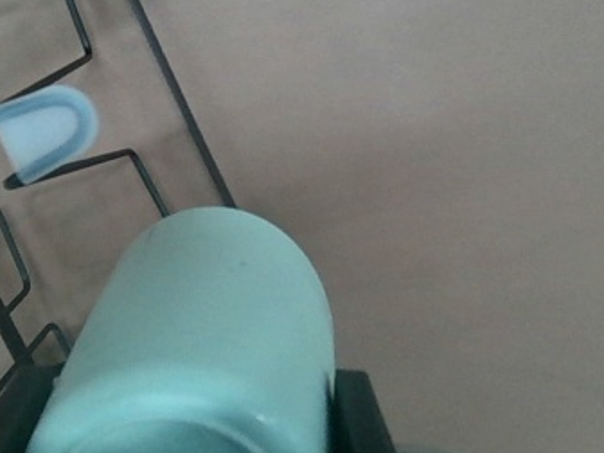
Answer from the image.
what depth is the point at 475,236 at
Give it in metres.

0.337 m

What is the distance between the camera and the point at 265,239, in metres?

0.187 m

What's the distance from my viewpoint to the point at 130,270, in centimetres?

17.3 cm

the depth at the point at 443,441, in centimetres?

36.8 cm

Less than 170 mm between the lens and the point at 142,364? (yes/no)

Yes

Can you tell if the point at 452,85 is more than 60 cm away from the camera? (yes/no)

No

